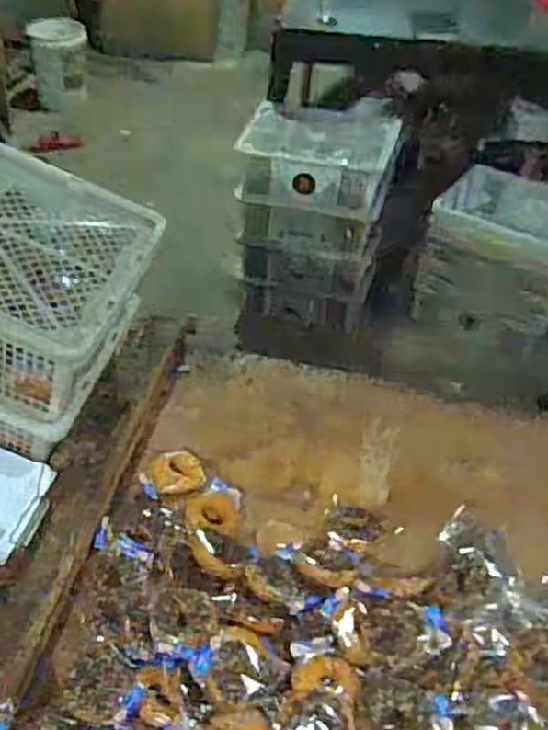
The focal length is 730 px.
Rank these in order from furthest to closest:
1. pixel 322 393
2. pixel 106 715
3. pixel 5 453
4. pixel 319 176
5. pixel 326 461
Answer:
pixel 319 176, pixel 322 393, pixel 326 461, pixel 5 453, pixel 106 715

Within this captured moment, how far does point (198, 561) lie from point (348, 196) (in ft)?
5.873

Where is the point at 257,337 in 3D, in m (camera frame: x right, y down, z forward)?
(-0.070, -0.092, 2.821)

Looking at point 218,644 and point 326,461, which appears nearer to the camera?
point 218,644

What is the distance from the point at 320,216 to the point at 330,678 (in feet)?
6.372

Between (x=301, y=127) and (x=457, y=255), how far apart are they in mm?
725

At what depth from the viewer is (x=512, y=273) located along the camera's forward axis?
9.024 ft

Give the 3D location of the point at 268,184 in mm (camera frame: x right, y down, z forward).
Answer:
(-32, -604, 2648)

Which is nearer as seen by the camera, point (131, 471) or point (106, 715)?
point (106, 715)

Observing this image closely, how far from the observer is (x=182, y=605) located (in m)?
0.909

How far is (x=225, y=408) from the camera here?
132.0 cm

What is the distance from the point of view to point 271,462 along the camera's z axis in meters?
1.217

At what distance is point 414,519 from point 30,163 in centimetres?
79.9

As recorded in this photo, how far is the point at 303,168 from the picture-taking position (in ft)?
8.444

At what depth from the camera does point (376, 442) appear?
1313mm

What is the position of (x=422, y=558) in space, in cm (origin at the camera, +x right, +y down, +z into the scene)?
(20.6, 27.4, 103.5)

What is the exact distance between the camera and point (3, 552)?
945 millimetres

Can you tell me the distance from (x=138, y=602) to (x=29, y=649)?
0.159m

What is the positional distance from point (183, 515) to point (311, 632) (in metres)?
0.261

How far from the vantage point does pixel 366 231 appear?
8.541 ft

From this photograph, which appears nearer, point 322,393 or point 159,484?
point 159,484

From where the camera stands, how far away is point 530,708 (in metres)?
0.881

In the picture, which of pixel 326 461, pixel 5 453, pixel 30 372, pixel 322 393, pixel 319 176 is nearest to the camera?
pixel 30 372
